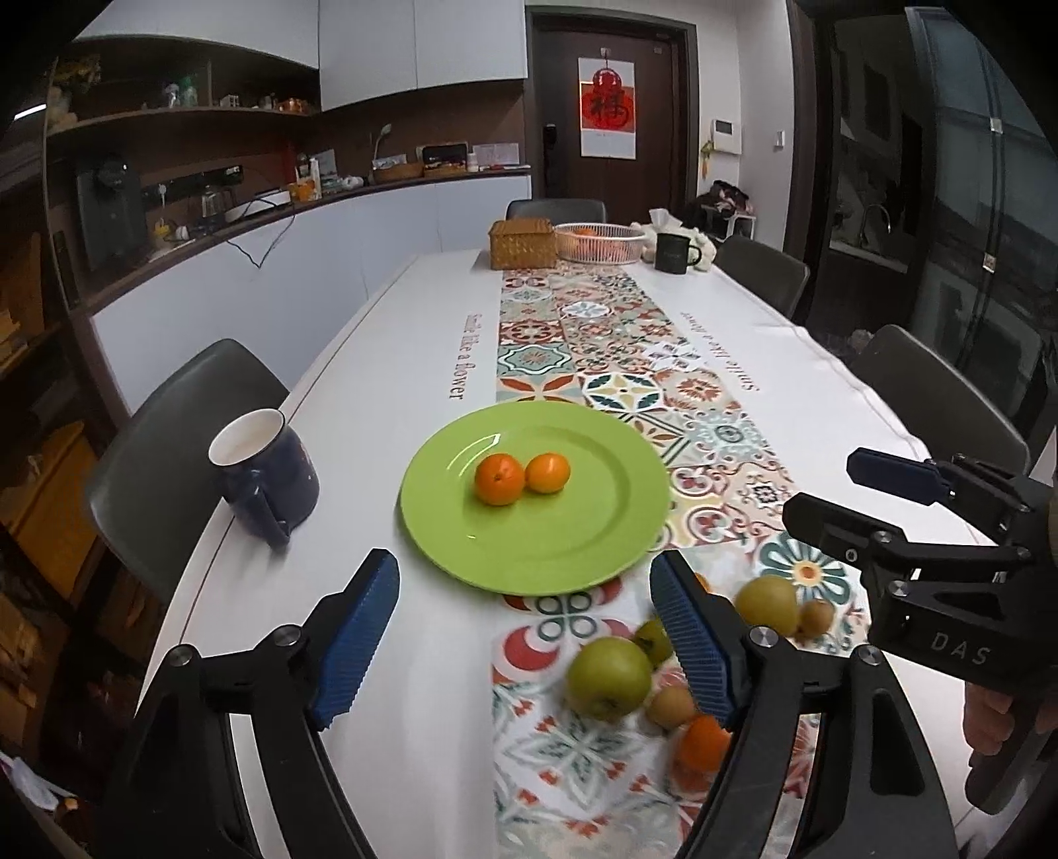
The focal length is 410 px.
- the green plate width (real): 21.5 centimeters
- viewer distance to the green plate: 29.6 centimeters
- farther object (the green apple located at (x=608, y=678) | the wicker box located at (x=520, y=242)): the wicker box
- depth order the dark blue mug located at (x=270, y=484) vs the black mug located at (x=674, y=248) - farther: the black mug
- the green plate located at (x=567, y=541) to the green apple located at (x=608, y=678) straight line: 12.7 centimeters
